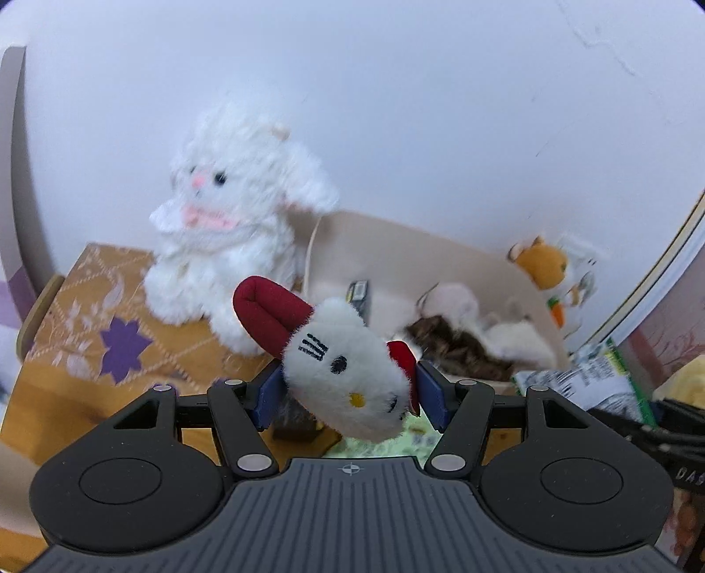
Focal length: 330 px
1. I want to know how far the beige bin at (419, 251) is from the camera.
39.3 cm
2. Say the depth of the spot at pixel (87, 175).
27.7 cm
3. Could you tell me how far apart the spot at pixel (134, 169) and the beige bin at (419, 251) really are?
35.3 cm
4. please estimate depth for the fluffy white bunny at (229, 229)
25.1 cm
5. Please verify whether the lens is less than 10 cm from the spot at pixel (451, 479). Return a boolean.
True
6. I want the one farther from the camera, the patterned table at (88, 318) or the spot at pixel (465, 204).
The spot at pixel (465, 204)
